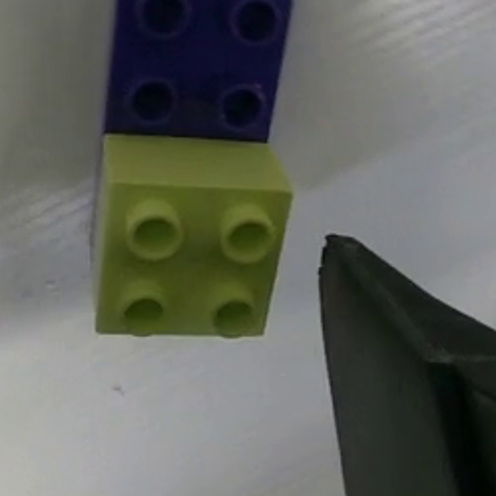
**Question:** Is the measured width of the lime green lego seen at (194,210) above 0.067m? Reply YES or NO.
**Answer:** NO

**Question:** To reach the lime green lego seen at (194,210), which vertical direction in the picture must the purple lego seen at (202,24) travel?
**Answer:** down

